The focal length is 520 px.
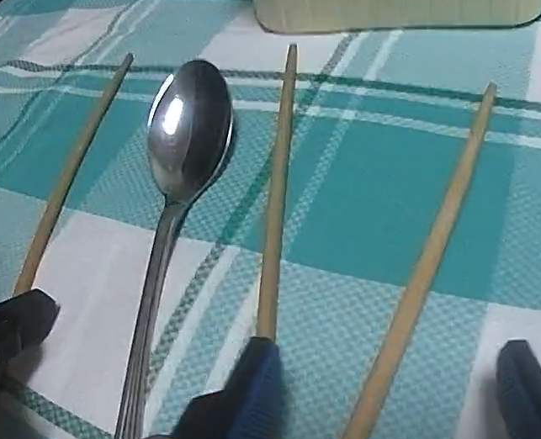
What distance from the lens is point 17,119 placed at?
282 millimetres

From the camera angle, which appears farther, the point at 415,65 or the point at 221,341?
the point at 415,65

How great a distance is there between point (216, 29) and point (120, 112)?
7.8 cm

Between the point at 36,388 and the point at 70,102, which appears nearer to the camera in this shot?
the point at 36,388

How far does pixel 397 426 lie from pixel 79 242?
14.2cm

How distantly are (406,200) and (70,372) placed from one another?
133mm

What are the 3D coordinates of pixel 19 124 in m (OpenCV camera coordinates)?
(-0.151, -0.054, 0.278)

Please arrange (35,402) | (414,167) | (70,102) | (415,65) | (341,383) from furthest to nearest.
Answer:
1. (70,102)
2. (415,65)
3. (414,167)
4. (35,402)
5. (341,383)

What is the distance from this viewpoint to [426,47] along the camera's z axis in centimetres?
23.2

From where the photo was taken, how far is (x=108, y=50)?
1.001 feet

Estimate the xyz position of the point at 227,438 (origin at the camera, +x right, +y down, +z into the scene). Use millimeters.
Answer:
(-9, 39, 87)

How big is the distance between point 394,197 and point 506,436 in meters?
0.09

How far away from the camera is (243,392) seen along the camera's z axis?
0.337 feet

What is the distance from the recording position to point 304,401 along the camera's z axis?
0.14 meters

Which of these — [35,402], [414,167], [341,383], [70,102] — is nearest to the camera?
[341,383]

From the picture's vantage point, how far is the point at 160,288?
17.7cm

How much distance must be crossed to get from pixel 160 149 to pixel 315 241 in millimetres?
76

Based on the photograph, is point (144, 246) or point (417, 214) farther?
point (144, 246)

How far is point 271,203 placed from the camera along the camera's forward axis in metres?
0.19

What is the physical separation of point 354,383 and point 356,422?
12 millimetres

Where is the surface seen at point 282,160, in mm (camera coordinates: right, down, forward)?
(4, -23, 199)

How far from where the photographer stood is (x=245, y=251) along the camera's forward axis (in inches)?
6.98

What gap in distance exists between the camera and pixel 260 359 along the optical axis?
0.12 m
